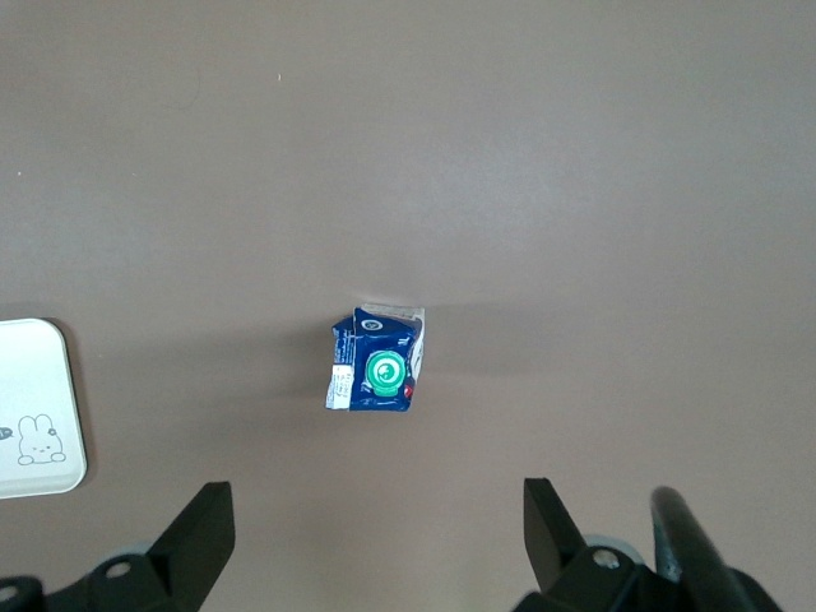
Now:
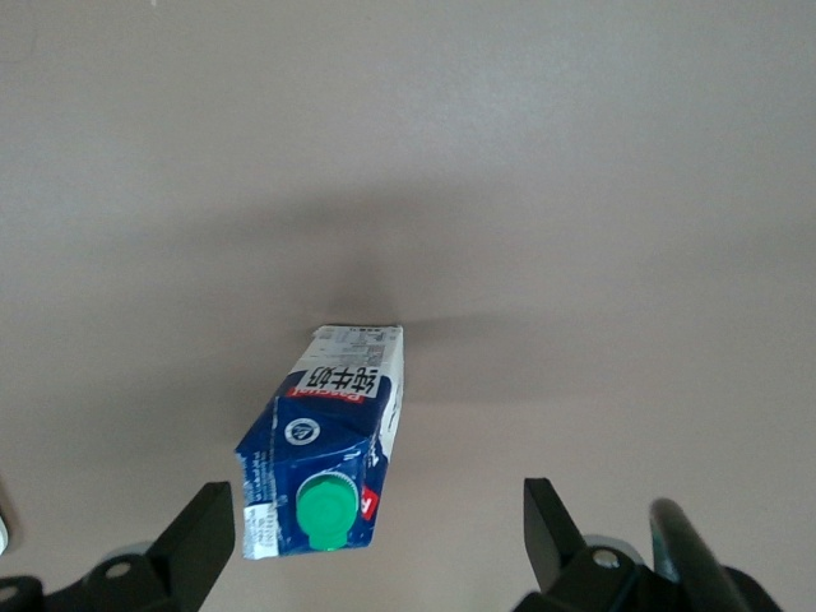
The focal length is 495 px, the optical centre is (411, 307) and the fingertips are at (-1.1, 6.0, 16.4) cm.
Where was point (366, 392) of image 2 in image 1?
[408, 318]
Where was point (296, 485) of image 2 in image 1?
[367, 355]
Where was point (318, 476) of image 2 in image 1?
[381, 351]
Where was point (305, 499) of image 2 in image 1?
[372, 363]
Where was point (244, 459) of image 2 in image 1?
[337, 332]
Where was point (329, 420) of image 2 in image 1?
[388, 322]
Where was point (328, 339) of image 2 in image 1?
[372, 307]
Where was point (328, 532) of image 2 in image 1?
[386, 385]
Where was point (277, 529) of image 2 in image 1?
[352, 383]
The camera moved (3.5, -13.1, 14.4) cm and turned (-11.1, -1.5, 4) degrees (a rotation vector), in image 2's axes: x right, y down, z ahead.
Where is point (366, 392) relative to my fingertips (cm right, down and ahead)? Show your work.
Same point in image 1: (408, 318)
Lens distortion: small
Without the rotation = (408, 318) rotated by (11.1, 1.5, -4) degrees = (418, 221)
Shift in y = 221 - 392 = -171 px
Pixels from centre = 221 - 307 = -86 px
Depth = (focal length * move down - pixels from centre * move ahead) / shift = (495 * (-13.1) - (-86) * 14.4) / (-171) = (-6484.5 - (-1238.4)) / (-171) = -5246.1 / (-171) = 30.7 cm
Right of the camera = (x - centre x) * depth / focal length = (366 - 411) * 30.7 / 495 = -2.8 cm
Down from the camera = (y - centre y) * depth / focal length = (392 - 307) * 30.7 / 495 = 5.3 cm
From the fingertips = (right, down, depth) - fingertips = (-2.8, 5.3, 30.7) - (-1.1, 6.0, 16.4) = (-1.7, -0.7, 14.3) cm
Would the fingertips close on that exact spot? no
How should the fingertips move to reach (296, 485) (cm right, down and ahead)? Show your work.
Same point in image 1: (367, 355)
Lens distortion: small
Without the rotation = (367, 355) rotated by (11.1, 1.5, -4) degrees = (380, 261)
Shift in y = 261 - 485 = -224 px
Pixels from centre = 261 - 307 = -46 px
Depth = (focal length * move down - pixels from centre * move ahead) / shift = (495 * (-13.1) - (-46) * 14.4) / (-224) = (-6484.5 - (-662.4)) / (-224) = -5822.1 / (-224) = 26.0 cm
Right of the camera = (x - centre x) * depth / focal length = (296 - 411) * 26.0 / 495 = -6.0 cm
Down from the camera = (y - centre y) * depth / focal length = (485 - 307) * 26.0 / 495 = 9.3 cm
From the fingertips = (right, down, depth) - fingertips = (-6.0, 9.3, 26.0) - (-1.1, 6.0, 16.4) = (-4.9, 3.3, 9.6) cm
Would the fingertips close on that exact spot? no
